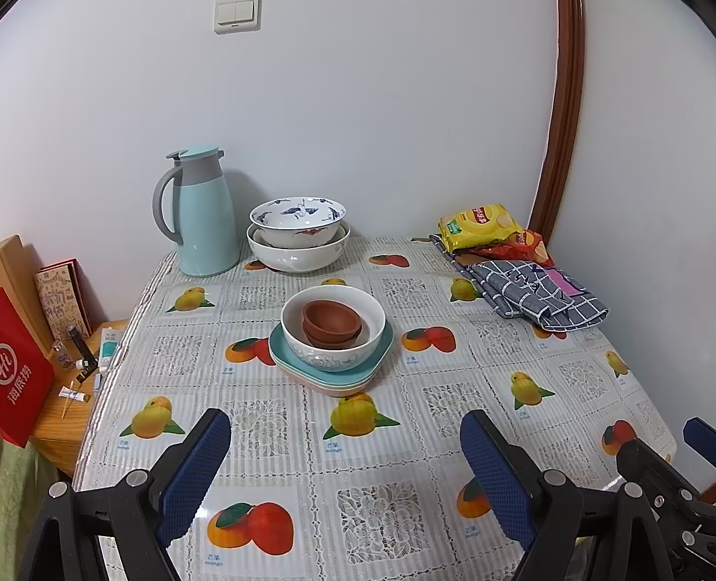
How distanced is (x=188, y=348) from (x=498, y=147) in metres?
0.80

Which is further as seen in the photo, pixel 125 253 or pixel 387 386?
pixel 125 253

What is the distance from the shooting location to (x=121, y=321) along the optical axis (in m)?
0.67

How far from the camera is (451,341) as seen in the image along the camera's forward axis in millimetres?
447

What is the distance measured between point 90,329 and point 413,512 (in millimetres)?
864

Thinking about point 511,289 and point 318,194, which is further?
point 318,194

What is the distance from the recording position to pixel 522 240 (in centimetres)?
66.4

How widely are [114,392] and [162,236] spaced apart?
1.384 ft

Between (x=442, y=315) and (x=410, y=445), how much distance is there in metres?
0.25

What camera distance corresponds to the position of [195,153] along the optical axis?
17.18 inches

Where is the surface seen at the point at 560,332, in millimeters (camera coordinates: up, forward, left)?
(-64, 480, -368)

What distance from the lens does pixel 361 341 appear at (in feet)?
1.20

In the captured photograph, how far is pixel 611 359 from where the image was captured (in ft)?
1.41

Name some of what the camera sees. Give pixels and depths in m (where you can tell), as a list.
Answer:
- fruit-print tablecloth (376,463): 0.284 m
- folded checked cloth (535,292)
- wooden side table (65,427)
- larger white bowl (300,256): 0.513 m
- blue-patterned bowl (300,220)
- mint thermos jug (200,218): 0.491 m

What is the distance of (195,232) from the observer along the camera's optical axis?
49.9 cm

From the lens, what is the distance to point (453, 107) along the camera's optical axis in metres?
0.61

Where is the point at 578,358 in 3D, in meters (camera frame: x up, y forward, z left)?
(-0.103, 0.435, -0.381)
